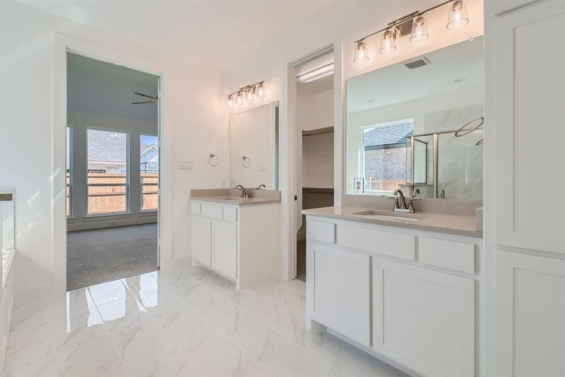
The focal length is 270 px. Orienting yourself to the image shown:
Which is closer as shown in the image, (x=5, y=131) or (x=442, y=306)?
(x=442, y=306)

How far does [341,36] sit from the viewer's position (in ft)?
7.88

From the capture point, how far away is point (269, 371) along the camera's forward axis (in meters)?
1.54

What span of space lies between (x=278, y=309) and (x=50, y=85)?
9.63 feet

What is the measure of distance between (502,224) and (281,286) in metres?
2.13

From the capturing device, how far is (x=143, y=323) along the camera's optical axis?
2039 mm

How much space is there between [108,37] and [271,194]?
2419 mm

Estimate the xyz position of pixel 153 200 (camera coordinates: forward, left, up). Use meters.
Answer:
(7.04, 3.37, -0.32)

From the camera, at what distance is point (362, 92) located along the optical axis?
225 cm

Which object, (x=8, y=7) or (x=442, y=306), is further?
(x=8, y=7)

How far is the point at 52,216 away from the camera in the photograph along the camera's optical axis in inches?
100

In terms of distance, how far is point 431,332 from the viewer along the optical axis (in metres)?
1.31

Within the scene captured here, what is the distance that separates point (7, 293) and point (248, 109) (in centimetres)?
279

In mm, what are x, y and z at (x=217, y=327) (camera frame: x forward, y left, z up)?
(2002, 485, -1027)

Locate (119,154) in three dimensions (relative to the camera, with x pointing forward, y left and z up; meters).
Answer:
(6.45, 3.90, 0.80)

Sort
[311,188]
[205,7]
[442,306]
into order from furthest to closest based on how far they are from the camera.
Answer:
[311,188]
[205,7]
[442,306]

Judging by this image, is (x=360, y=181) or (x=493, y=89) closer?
(x=493, y=89)

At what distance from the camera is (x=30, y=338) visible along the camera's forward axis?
72.4 inches

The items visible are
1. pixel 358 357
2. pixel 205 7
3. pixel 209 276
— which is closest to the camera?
pixel 358 357

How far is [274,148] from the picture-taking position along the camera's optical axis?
10.4ft

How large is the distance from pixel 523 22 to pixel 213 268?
306 centimetres

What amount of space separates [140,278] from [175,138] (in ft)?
5.50

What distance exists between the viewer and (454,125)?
1.78 m
